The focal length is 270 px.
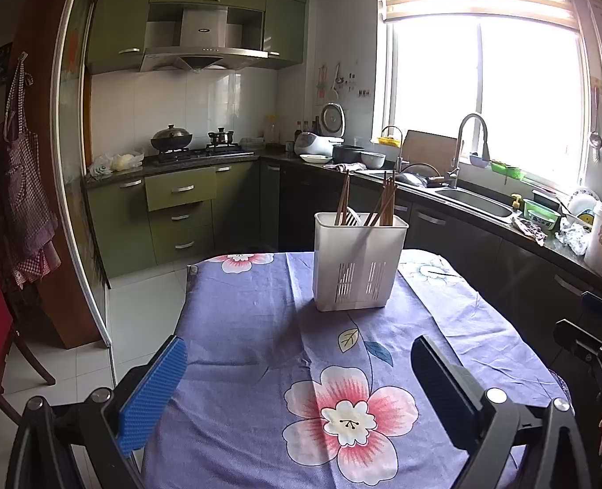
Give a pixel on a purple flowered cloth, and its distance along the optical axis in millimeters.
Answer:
(266, 327), 416 millimeters

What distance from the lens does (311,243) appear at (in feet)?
5.663

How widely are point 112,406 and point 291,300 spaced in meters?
0.437

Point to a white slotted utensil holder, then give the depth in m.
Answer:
(361,261), 0.423 m

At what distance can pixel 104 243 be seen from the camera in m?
1.495

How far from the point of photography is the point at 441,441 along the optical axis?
8.94 inches

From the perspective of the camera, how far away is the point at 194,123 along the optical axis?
6.821ft

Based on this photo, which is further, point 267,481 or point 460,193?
point 460,193

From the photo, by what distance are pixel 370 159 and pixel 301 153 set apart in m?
0.491

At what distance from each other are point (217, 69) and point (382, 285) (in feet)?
7.931

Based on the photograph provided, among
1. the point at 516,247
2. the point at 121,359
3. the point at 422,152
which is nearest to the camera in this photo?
the point at 516,247

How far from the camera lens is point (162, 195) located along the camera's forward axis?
155.6 cm

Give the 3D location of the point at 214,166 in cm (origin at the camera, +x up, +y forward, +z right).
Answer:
(55.7, 179.5, -60.5)

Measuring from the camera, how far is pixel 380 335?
1.340ft

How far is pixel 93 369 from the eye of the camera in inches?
38.48

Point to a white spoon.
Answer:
(352, 218)

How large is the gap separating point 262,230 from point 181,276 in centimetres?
75.0

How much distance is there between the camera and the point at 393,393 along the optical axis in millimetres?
303

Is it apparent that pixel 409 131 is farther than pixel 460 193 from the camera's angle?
Yes

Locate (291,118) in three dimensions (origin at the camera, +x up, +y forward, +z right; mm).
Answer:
(1171, 2327, -87)
